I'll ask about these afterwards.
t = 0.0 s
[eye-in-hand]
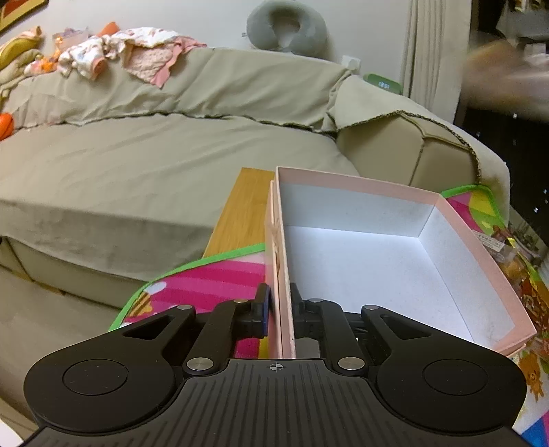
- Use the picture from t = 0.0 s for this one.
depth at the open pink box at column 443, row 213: 23.8 centimetres
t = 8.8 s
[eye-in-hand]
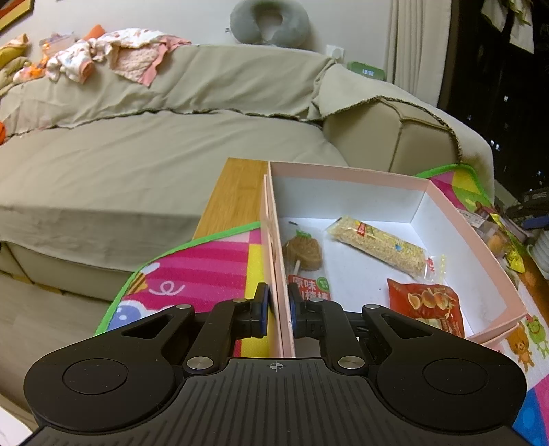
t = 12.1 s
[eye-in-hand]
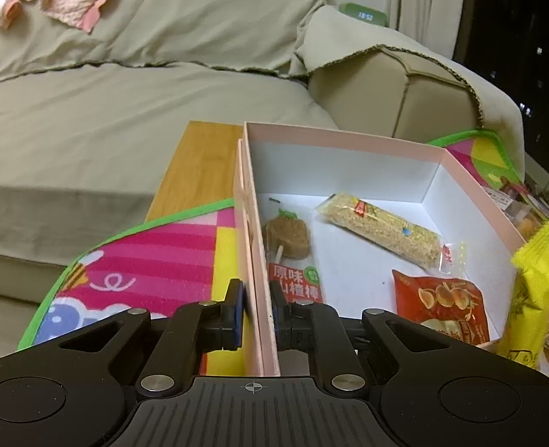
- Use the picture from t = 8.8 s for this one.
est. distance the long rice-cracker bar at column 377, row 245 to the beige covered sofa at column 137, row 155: 56.6 centimetres
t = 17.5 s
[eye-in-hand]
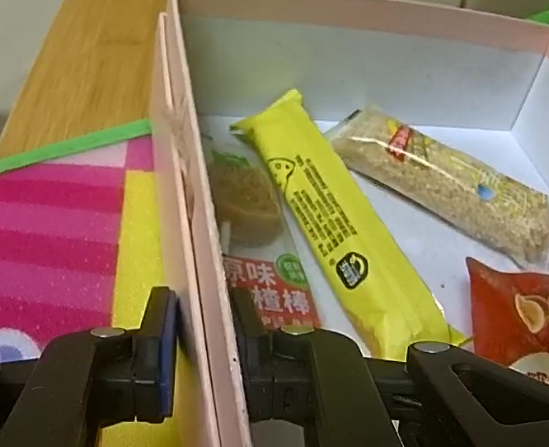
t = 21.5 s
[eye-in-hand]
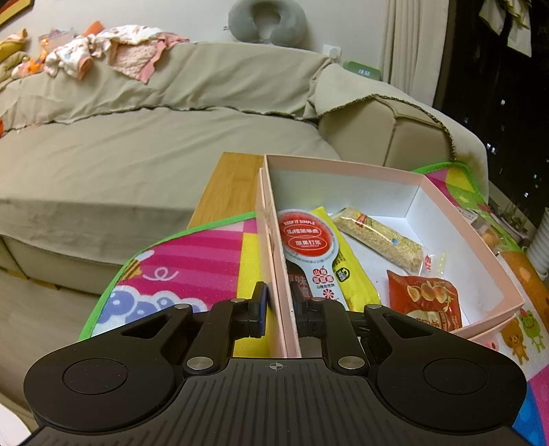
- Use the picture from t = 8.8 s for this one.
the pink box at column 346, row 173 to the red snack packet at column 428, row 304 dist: 15.0 centimetres
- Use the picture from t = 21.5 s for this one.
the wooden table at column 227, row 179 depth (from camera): 34.8 centimetres
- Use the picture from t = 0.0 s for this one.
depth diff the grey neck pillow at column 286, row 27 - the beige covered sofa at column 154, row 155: 28.8 centimetres
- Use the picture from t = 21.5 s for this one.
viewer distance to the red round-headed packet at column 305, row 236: 20.8 centimetres
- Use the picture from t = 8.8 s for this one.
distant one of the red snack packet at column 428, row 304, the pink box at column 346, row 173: The pink box
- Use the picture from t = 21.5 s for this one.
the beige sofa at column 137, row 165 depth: 49.3 centimetres
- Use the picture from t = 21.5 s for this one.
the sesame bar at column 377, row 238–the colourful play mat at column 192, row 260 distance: 17.5 centimetres
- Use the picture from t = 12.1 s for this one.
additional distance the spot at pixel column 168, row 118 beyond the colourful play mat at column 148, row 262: 34.3 centimetres
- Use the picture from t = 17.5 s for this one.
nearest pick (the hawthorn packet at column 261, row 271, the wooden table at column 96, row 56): The hawthorn packet
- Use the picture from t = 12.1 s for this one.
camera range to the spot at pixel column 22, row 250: 46.8 centimetres
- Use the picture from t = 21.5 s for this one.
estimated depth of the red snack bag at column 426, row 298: 18.6 centimetres
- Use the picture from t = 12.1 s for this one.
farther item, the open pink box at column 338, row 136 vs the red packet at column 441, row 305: The open pink box
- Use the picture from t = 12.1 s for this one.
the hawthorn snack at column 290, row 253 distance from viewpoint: 22.5 centimetres
